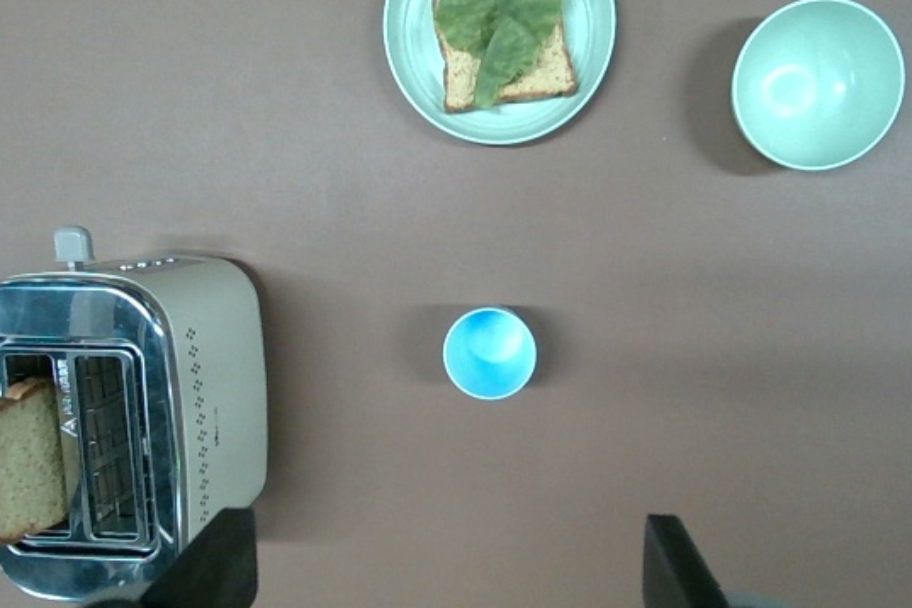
How far must the arm move sideways so the gripper is aligned with the bread slice?
[A] right 321 mm
[B] left 321 mm
=> B
depth of the bread slice
[A] 840 mm
[B] 455 mm
=> B
